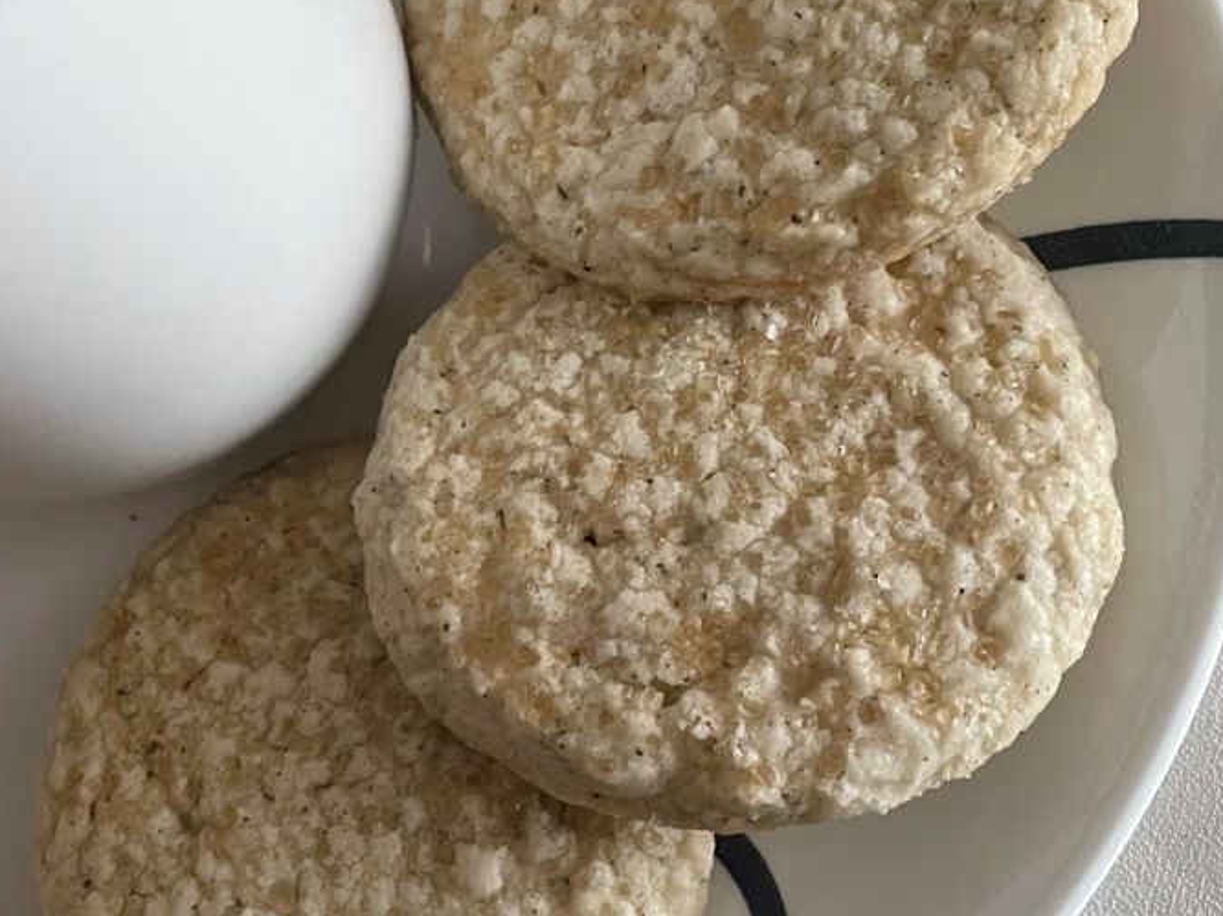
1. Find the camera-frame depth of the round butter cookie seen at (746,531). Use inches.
It's 8.9 in away.
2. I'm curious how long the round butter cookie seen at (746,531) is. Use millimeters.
Around 67 mm, longest side.
